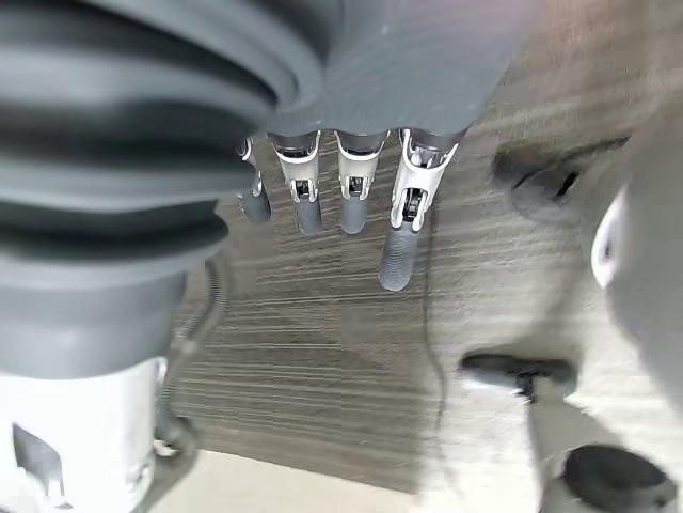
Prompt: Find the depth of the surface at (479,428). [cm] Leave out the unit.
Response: 66.0

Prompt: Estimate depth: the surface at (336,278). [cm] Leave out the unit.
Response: 69.8

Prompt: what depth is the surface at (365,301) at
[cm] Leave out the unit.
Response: 68.8

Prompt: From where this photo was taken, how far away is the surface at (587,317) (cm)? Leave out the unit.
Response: 53.3

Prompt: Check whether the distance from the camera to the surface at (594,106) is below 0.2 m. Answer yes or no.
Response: no

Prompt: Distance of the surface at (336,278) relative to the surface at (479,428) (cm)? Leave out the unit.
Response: 40.6

